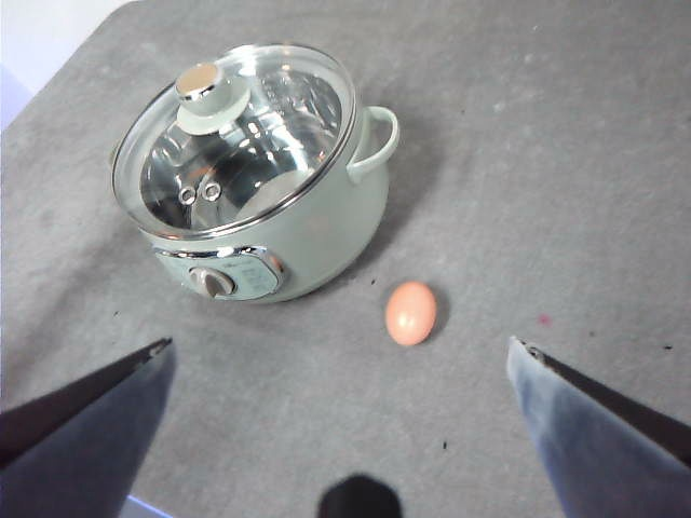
**Along the tool's pointing axis, how far past the tip is the egg at (x=409, y=313)? Use inches.**
Around 9.7 in

**The egg at (x=409, y=313) on the left side of the tool? Yes or no?**
No

